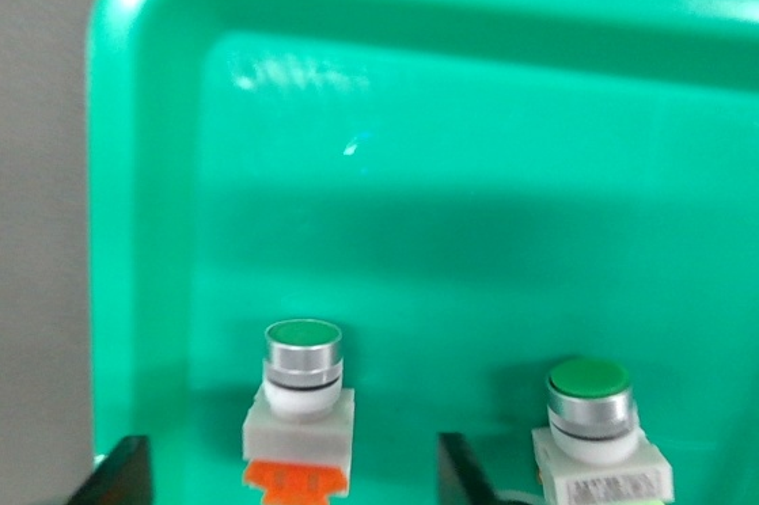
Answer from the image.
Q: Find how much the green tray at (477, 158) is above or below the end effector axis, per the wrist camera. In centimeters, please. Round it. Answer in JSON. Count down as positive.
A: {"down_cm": -10}
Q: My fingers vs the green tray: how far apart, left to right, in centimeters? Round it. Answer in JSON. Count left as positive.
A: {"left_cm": -6}
